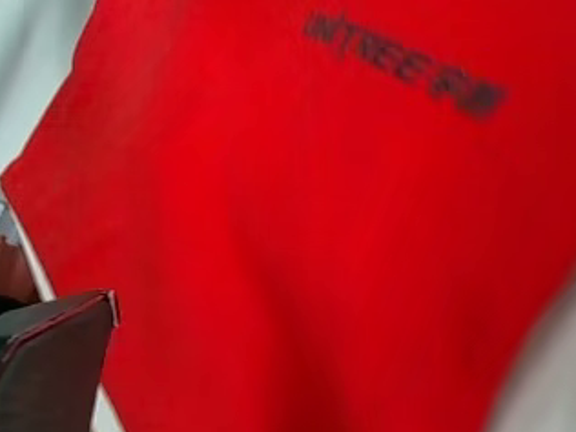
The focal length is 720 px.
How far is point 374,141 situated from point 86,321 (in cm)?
6.7

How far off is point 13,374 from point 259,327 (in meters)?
0.083

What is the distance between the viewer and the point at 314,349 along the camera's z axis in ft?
0.431

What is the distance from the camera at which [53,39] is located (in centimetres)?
38.5

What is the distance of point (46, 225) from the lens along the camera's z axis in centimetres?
28.6

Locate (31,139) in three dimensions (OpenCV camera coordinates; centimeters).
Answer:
(-11.9, -3.6, 34.5)

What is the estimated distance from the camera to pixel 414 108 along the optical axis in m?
0.130

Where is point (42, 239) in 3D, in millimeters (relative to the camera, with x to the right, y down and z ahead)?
(-95, 9, 284)

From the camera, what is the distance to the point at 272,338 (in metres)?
0.144

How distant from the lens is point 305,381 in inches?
5.13

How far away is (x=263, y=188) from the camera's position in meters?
0.164

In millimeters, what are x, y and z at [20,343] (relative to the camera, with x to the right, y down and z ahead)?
(-26, 13, 72)

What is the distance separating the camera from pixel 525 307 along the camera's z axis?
105mm

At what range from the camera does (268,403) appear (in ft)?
0.449
